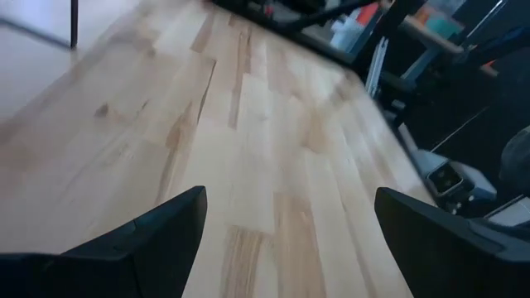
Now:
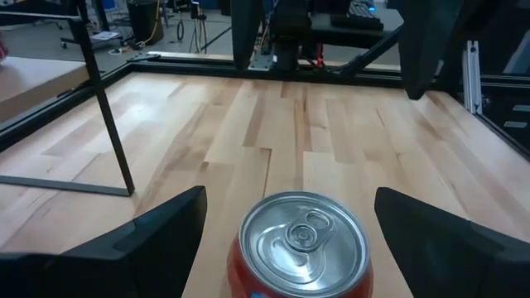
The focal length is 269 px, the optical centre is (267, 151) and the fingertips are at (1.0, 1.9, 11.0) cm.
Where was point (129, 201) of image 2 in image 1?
[68, 55]
